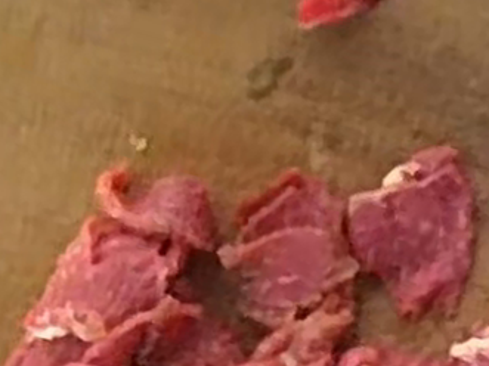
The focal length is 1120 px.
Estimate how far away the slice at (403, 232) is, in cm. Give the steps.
Opposite edges: (417, 152), (417, 317)
True span ≈ 5.1 cm
Span in pixels = 317 − 152 = 165 px
Distance = focal length × true span ÷ span in pixels = 1120 × 5.1 ÷ 165 = 34.6 cm
